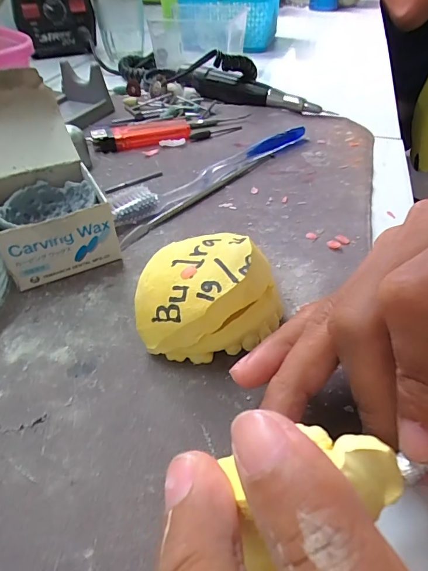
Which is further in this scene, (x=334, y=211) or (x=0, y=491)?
(x=334, y=211)

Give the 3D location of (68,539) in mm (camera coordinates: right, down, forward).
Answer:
(-44, 76, 118)

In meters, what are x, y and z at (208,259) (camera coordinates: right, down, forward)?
(-0.002, -0.011, 0.160)

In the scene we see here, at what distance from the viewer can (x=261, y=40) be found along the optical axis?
1.790ft

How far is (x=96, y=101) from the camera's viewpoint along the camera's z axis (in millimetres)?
381

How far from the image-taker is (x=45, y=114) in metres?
0.23

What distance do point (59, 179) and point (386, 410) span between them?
0.20 metres

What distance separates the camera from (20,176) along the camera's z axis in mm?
213

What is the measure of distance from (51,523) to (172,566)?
0.258 ft

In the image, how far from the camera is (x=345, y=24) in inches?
31.77

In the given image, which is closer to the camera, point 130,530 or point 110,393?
point 130,530

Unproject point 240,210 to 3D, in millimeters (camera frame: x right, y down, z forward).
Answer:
(17, -47, 248)

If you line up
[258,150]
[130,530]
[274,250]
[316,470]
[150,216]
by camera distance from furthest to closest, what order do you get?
[258,150]
[150,216]
[274,250]
[130,530]
[316,470]

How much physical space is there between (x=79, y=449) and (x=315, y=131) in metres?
0.31

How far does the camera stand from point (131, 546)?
0.382ft

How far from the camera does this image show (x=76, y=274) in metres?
0.20

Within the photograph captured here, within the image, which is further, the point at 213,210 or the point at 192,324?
the point at 213,210

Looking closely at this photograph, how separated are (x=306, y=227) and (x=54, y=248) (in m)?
0.14

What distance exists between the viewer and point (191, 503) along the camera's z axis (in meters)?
0.07

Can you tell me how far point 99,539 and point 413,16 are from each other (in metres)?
1.23

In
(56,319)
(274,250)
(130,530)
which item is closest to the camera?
(130,530)

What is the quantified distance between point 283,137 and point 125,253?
169 millimetres

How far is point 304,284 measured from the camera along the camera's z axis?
0.651 feet
